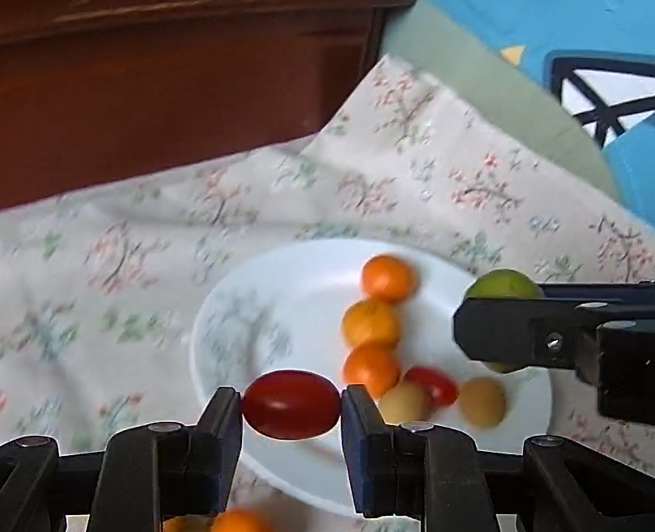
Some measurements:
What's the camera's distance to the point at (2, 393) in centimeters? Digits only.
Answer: 27.8
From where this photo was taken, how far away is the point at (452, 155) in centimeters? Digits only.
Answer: 44.7
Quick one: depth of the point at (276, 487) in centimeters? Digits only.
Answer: 27.4
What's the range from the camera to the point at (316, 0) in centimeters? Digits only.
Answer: 40.4
